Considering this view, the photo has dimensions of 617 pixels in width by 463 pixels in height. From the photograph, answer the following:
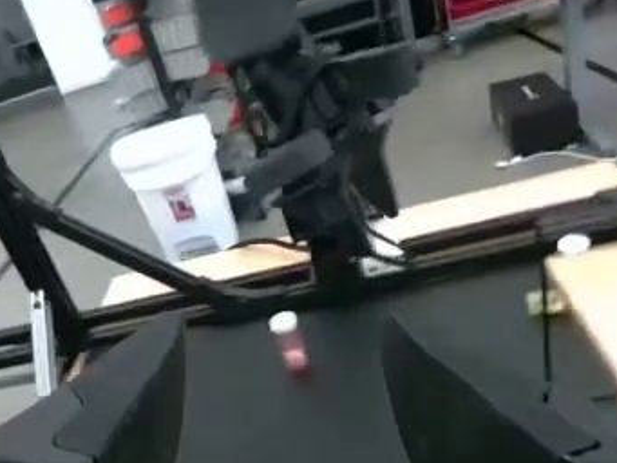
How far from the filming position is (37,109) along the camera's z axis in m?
5.024

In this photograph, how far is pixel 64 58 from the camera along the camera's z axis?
4.894 meters

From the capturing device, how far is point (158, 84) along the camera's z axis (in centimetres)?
258.8

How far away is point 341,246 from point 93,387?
0.626 m

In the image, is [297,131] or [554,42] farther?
[554,42]

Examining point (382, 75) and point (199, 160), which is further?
point (199, 160)

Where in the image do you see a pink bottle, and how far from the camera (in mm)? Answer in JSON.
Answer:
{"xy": [283, 344], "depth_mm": 621}

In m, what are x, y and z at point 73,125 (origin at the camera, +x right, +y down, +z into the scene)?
(-2.029, -0.912, 4.799)

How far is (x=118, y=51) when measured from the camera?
2.534 meters

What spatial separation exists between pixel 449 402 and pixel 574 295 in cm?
36.6

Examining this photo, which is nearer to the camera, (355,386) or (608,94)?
(355,386)

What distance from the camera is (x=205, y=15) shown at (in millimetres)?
365

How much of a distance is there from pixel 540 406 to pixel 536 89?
10.183 ft

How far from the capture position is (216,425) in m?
0.584

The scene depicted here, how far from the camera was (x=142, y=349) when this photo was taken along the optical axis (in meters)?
0.083

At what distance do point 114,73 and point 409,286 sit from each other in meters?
2.271

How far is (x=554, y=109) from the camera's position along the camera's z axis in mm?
2724

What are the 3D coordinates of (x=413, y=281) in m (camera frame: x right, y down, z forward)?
(0.119, 0.059, 0.714)
